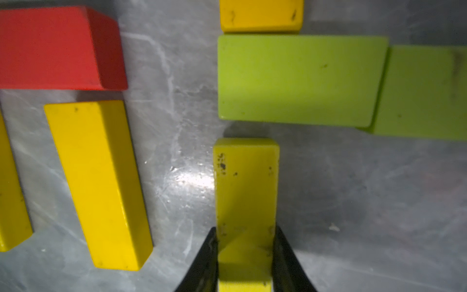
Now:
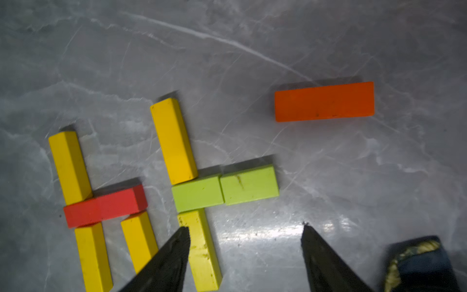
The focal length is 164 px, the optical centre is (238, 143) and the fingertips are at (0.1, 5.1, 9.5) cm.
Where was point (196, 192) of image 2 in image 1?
[299, 69]
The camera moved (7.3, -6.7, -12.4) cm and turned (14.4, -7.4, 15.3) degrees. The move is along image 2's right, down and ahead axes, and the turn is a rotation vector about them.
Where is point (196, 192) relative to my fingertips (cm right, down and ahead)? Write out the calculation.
In image 1: (299, 69)
Lens distortion: small
Without the rotation = (299, 69) rotated by (-14.4, 7.4, -15.3) degrees = (302, 97)
Parallax in x = 302 - 196 = 106 px
Pixels from centre = 302 - 238 = 64 px
Depth = (focal length * move right - pixels from centre * move ahead) / parallax = (164 * 7.3 - 64 * (-12.4)) / 106 = (1197.2 - (-793.6)) / 106 = 1990.8 / 106 = 18.8 cm
Right of the camera: about -4.8 cm
Down from the camera: about 5.2 cm
Offset = (right, down, depth) - fingertips = (-4.8, 5.2, 18.8) - (0.1, 5.1, 9.5) = (-4.9, 0.1, 9.3) cm
Between the fingers? no
